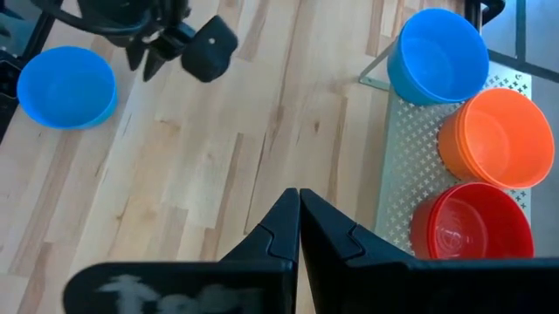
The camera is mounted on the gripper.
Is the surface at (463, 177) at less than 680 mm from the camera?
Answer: Yes
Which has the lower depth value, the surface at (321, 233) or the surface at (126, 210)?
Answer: The surface at (321, 233)
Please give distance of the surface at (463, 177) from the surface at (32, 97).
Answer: 577 mm
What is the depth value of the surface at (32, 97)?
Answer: 388 mm
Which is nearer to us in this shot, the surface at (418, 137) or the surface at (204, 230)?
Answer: The surface at (418, 137)
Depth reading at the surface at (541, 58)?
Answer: 1882 mm
